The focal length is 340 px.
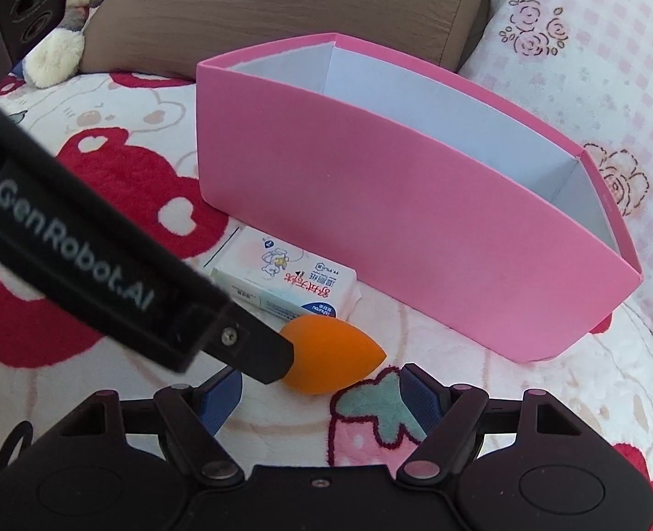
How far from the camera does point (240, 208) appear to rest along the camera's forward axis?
245 mm

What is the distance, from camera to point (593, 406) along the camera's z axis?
0.190 meters

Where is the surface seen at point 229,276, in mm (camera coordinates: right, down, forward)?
(-58, 6, 201)

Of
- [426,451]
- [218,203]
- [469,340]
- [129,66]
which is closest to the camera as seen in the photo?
[426,451]

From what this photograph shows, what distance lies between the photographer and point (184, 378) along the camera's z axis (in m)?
0.163

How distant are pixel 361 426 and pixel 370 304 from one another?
84mm

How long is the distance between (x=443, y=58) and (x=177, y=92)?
1.095 feet

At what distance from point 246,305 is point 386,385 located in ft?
0.318

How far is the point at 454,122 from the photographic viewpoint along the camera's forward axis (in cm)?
31.7

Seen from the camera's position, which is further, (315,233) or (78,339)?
(315,233)

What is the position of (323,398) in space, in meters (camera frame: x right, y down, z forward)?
(-0.001, 0.070, 0.172)

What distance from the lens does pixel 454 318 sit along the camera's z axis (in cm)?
21.5

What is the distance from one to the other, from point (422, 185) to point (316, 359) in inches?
4.00

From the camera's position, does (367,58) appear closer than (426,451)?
No

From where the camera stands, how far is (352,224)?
0.690 ft

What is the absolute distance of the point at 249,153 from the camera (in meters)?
0.212

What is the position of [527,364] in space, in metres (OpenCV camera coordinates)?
(0.146, 0.069, 0.209)

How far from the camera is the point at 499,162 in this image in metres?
0.316

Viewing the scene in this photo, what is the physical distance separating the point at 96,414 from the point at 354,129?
0.165m

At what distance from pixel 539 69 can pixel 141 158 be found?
0.401 m

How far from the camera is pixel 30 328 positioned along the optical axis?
15.1 cm

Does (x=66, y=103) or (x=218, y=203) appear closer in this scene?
(x=218, y=203)

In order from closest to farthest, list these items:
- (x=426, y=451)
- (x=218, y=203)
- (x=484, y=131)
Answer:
(x=426, y=451) < (x=218, y=203) < (x=484, y=131)
